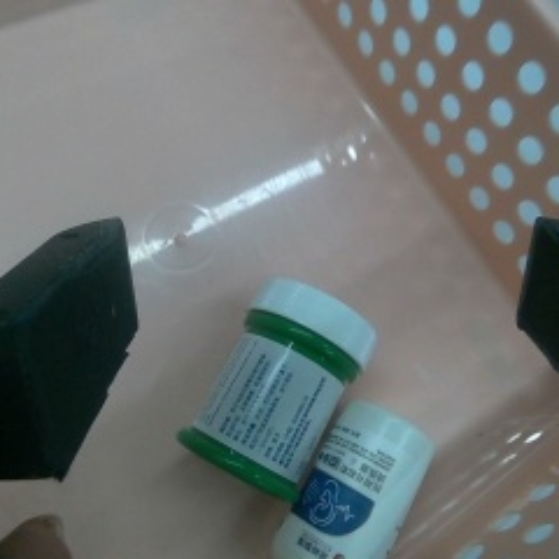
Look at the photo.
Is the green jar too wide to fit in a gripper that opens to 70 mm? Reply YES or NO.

NO

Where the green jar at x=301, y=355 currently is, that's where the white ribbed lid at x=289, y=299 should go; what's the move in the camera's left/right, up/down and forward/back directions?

3 mm right, 15 mm down and 4 mm back

